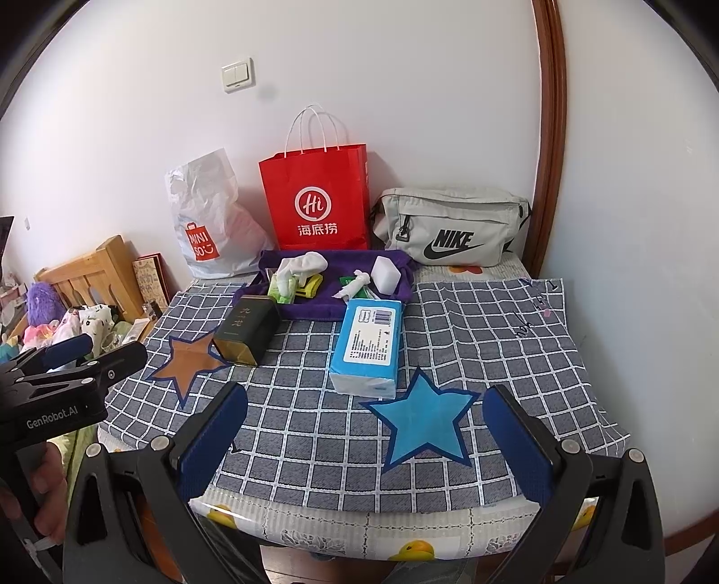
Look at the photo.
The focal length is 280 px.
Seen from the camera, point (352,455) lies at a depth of 32 cm.
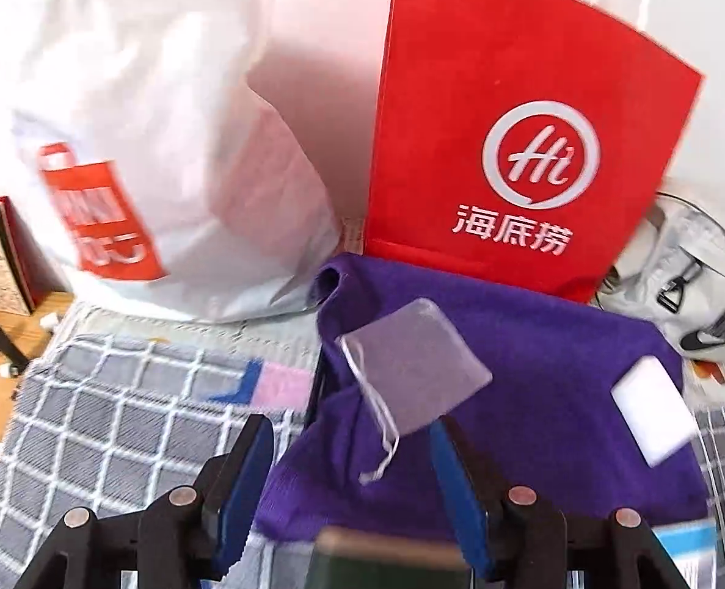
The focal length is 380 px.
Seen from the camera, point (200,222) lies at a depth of 18 cm.
